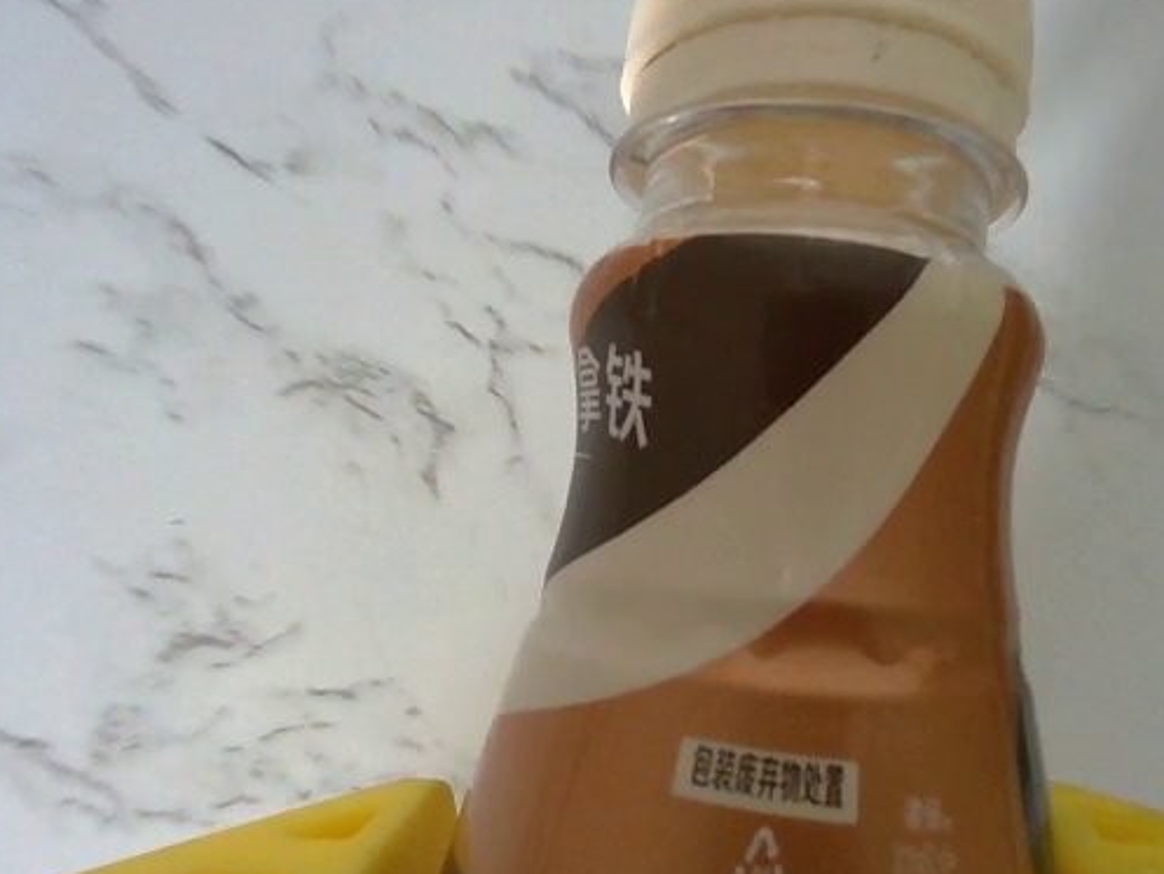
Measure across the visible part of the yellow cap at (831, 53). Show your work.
True span ≈ 3.9 cm
Edges: (628, 39), (1028, 67)
Apparent span = √((1028 - 628)² + (67 - 39)²) = 401 px
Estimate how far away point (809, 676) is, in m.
0.067
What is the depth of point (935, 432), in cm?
7.3
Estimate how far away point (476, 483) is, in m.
0.132
